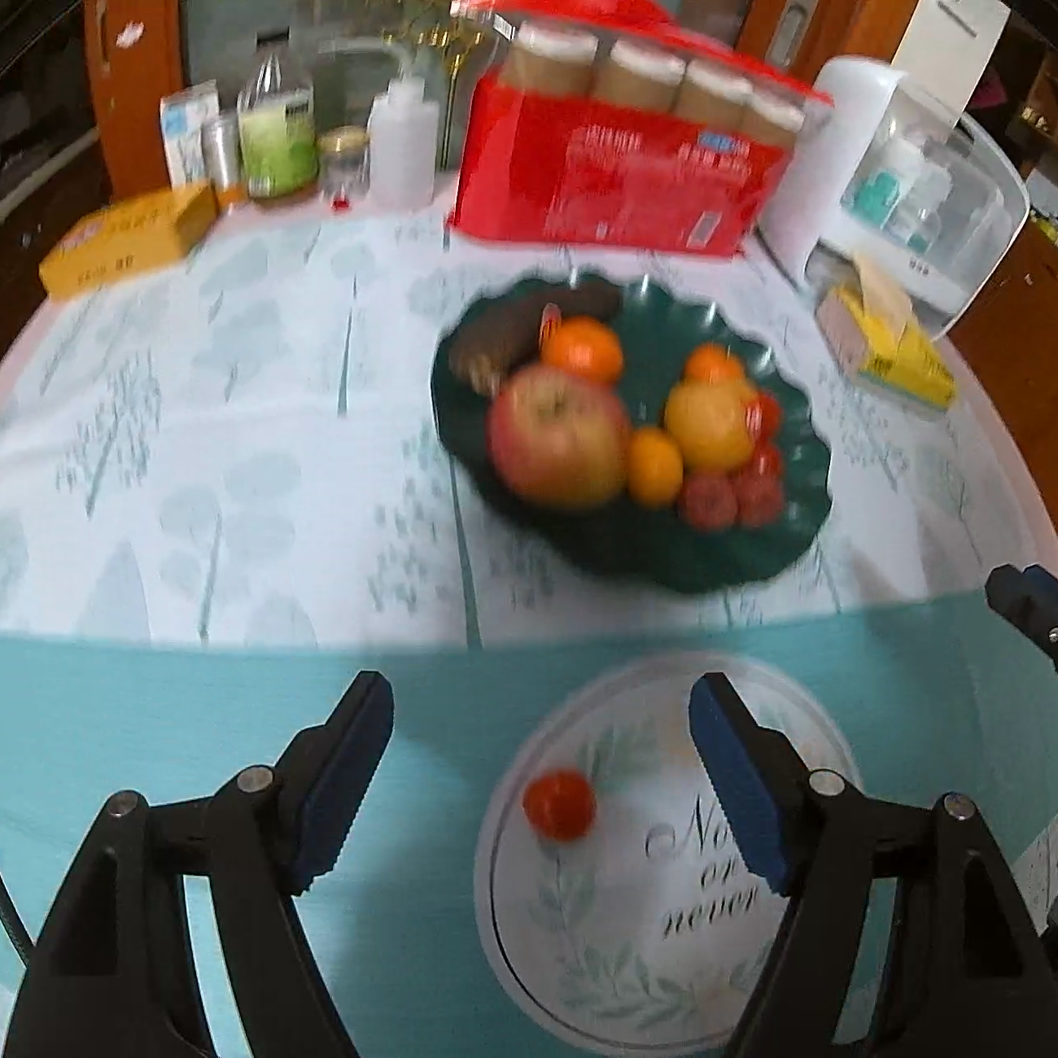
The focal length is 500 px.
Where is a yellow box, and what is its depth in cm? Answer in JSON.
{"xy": [173, 218], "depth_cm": 27.6}
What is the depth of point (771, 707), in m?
0.224
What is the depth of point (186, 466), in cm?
22.9
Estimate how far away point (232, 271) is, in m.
0.311
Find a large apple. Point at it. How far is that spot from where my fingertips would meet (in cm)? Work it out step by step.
Where the fingertips would meet: at (534, 682), depth ~ 13.1 cm
Large apple: at (558, 431), depth ~ 20.0 cm
Ahead = object depth - fingertip depth = 20.0 - 13.1 = 6.9 cm
Right of the fingertips ~ 1.0 cm
Down from the fingertips ~ -8.4 cm
Straight-line distance = sqrt(ahead**2 + right**2 + down**2) = sqrt(6.9**2 + 1.0**2 + (-8.4)**2) = 10.9 cm
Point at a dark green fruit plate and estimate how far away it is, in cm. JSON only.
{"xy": [621, 541], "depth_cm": 24.2}
